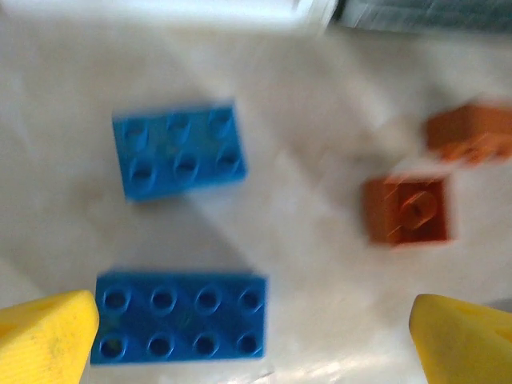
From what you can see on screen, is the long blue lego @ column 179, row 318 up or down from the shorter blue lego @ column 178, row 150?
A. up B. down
B
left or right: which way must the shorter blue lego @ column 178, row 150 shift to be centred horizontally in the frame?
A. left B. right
B
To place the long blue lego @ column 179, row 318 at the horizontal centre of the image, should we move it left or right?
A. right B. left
A
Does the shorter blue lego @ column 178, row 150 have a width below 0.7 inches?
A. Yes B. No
B
